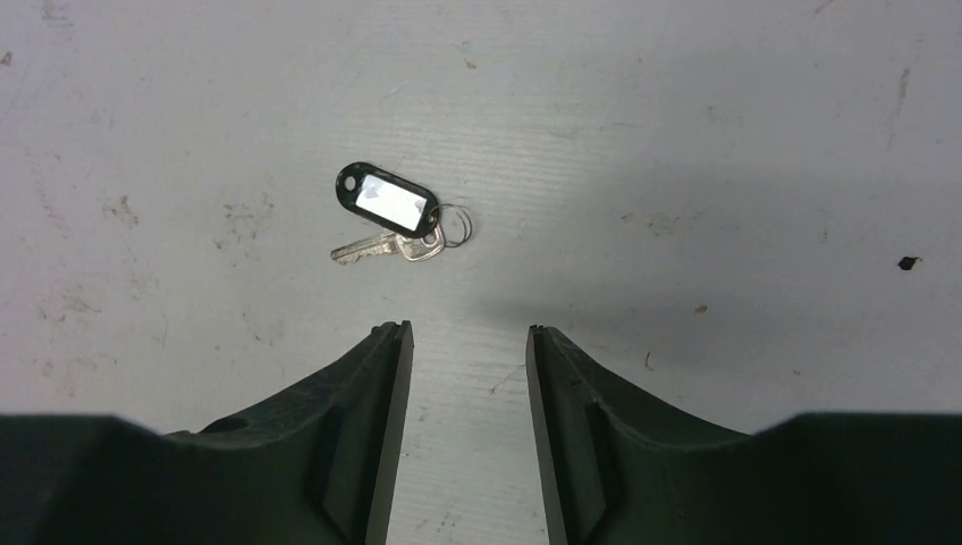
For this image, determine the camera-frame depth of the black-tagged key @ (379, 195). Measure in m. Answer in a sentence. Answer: Relative to the camera, the black-tagged key @ (379, 195) sits at a depth of 0.21 metres.
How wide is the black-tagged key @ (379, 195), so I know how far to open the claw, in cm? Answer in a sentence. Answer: The span of the black-tagged key @ (379, 195) from edge to edge is 2 centimetres.
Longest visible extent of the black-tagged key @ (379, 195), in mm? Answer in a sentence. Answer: The true length of the black-tagged key @ (379, 195), not its pixel size, is 49 millimetres.
